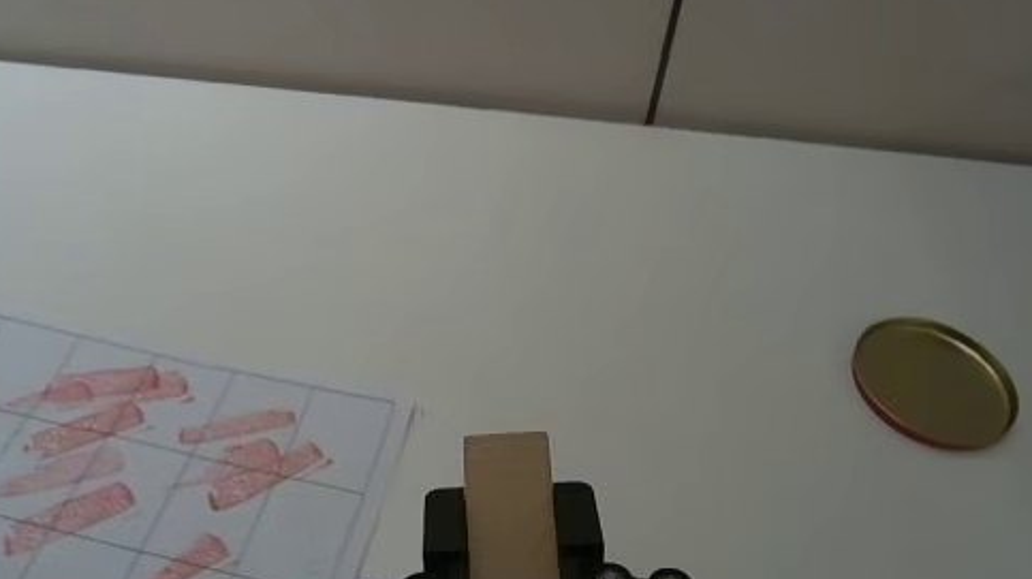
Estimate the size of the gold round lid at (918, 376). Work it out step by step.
True size ≈ 6.9 cm
Endpoints: (858, 346), (1011, 422)
Size in the image = √((1011 - 858)² + (422 - 346)²) = 171 px
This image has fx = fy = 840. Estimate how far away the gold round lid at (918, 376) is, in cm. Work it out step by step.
Distance from the camera = focal length × true size / size in the image = 840 × 6.9 / 171 = 33.9 cm
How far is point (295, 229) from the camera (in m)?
0.38
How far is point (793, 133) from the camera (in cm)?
46.4
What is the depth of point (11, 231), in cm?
37.1
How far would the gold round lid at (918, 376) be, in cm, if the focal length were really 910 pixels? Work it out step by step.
Distance from the camera = focal length × true size / size in the image = 910 × 6.9 / 171 = 36.7 cm
